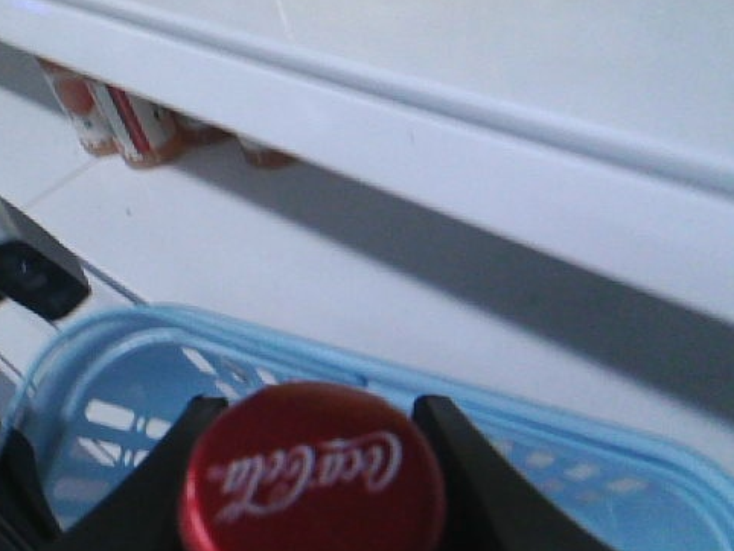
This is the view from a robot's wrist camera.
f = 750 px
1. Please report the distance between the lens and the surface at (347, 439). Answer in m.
0.081 metres
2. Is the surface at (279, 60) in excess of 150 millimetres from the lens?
Yep
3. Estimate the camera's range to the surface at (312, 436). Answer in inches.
3.2 inches
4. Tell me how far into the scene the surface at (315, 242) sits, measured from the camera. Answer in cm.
63.4 centimetres
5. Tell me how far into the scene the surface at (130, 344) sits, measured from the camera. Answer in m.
0.317 metres
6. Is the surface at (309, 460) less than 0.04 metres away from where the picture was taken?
Nope
